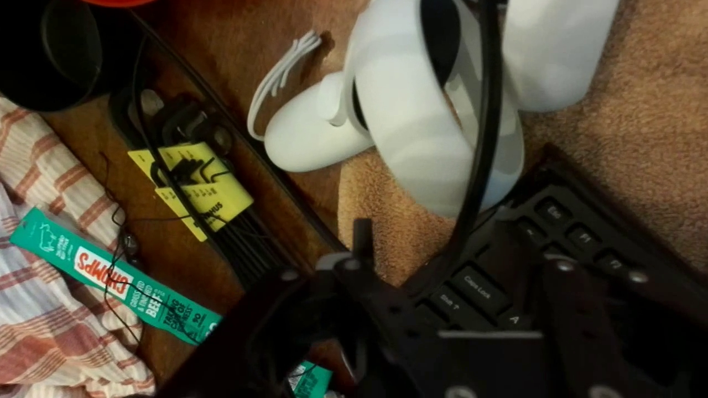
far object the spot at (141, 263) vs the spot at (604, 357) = spot at (141, 263)
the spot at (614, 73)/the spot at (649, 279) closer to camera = spot at (649, 279)
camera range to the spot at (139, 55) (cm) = 23.3
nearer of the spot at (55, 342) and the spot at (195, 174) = spot at (195, 174)
